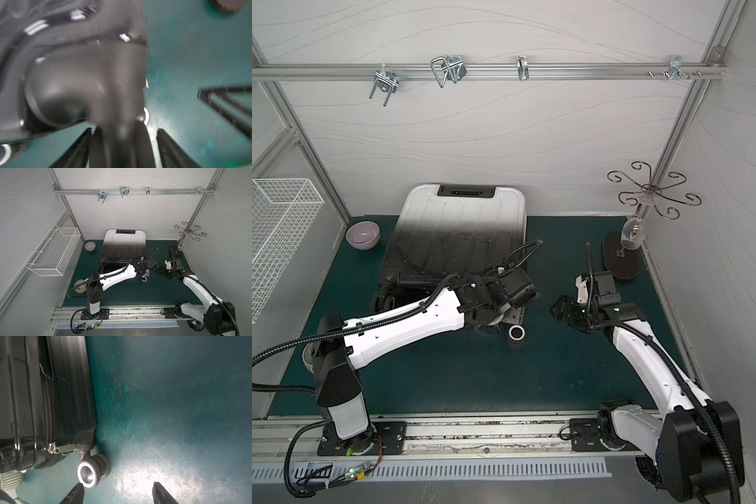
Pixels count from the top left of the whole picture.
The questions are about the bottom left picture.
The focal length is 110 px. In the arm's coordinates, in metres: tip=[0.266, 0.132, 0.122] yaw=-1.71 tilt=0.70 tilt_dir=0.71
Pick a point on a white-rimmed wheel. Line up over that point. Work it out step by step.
White-rimmed wheel: pixel (87, 474)
Spot straight below the gripper: (148, 459)
Error right in the image ≈ -0.107 m
Error up in the image ≈ -0.034 m
Image right, in the arm's axes = (cos(yaw), sin(yaw)) = (cos(-1.71), sin(-1.71)) = (-0.139, -0.990)
Image up, in the arm's axes = (-sin(yaw), cos(yaw)) = (0.990, -0.139)
Move = error right · image right + error up · image up = -0.107 · (-0.139, -0.990) + (-0.034) · (0.990, -0.139) = (-0.019, 0.111) m
New position = tip + move = (0.266, 0.132) + (-0.019, 0.111) = (0.247, 0.243) m
Distance to move = √((-0.019)² + 0.111²) = 0.113 m
Lined up to begin with (within 0.02 m)? 0.113 ≥ 0.02, so no
